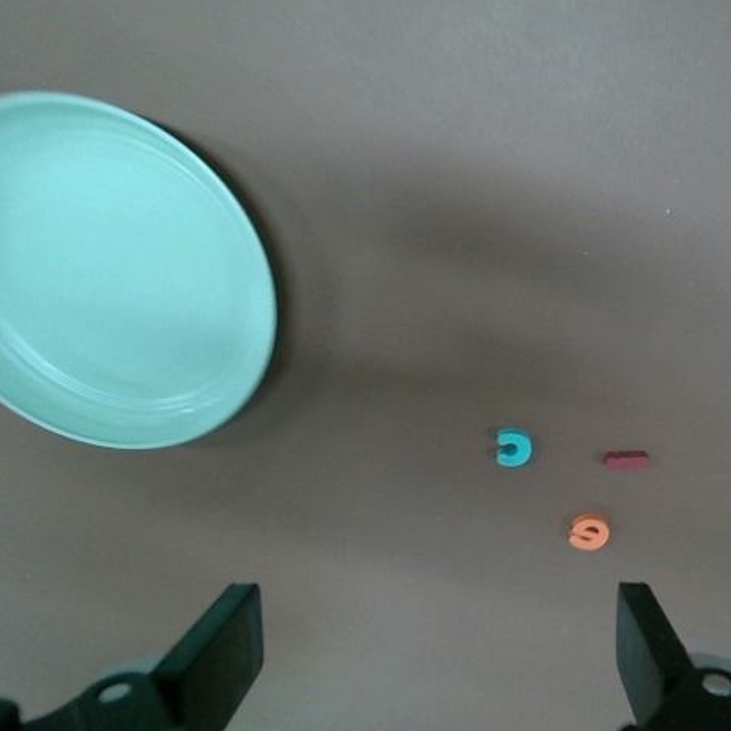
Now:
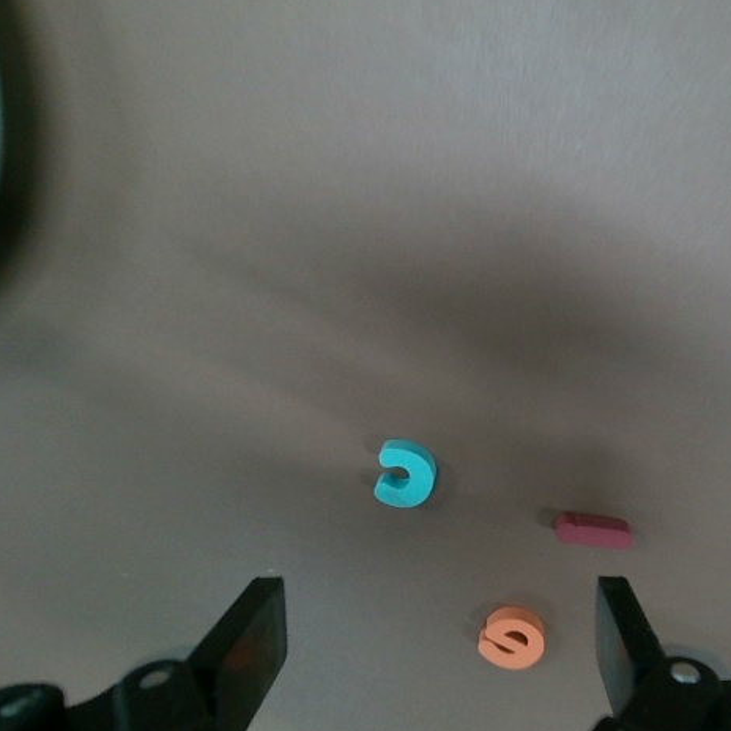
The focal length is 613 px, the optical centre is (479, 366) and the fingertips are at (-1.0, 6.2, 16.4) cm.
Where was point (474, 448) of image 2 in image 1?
[551, 424]
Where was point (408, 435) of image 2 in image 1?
[512, 423]
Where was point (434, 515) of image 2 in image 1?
[533, 467]
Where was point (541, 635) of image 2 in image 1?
[606, 526]
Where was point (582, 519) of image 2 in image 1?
[619, 454]
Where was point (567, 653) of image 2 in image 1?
[623, 535]
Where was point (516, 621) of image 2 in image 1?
[590, 520]
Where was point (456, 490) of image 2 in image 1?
[544, 450]
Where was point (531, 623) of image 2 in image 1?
[599, 520]
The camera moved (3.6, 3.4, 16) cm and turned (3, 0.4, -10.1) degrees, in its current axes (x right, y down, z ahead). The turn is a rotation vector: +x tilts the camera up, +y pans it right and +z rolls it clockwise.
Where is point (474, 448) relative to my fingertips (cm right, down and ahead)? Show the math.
Same point in image 1: (551, 424)
Lens distortion: small
With the camera's turn undone = (551, 424) rotated by (-3, -0.4, 10.1) degrees = (533, 468)
Parallax in x = 533 - 474 = 59 px
Pixels from centre = 533 - 479 = 54 px
Depth = (focal length × move right - pixels from centre × move ahead) / parallax = (613 × 3.6 - 54 × 16) / 59 = (2206.8 - 864) / 59 = 1342.8 / 59 = 22.8 cm
Right of the camera = (x - centre x) × depth / focal length = (474 - 479) × 22.8 / 613 = -0.2 cm
Down from the camera = (y - centre y) × depth / focal length = (448 - 366) × 22.8 / 613 = 3.0 cm
From the fingertips = (right, down, depth) - fingertips = (-0.2, 3.0, 22.8) - (-1.0, 6.2, 16.4) = (0.8, -3.2, 6.4) cm
If I closed now, would that point be between the fingertips? no
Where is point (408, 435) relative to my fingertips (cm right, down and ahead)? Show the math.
Same point in image 1: (512, 423)
Lens distortion: small
With the camera's turn undone = (512, 423) rotated by (-3, -0.4, 10.1) degrees = (495, 460)
Parallax in x = 495 - 408 = 87 px
Pixels from centre = 495 - 479 = 16 px
Depth = (focal length × move right - pixels from centre × move ahead) / parallax = (613 × 3.6 - 16 × 16) / 87 = (2206.8 - 256) / 87 = 1950.8 / 87 = 22.4 cm
Right of the camera = (x - centre x) × depth / focal length = (408 - 479) × 22.4 / 613 = -2.6 cm
Down from the camera = (y - centre y) × depth / focal length = (435 - 366) × 22.4 / 613 = 2.5 cm
From the fingertips = (right, down, depth) - fingertips = (-2.6, 2.5, 22.4) - (-1.0, 6.2, 16.4) = (-1.6, -3.7, 6.0) cm
If I closed now, would that point be between the fingertips? no
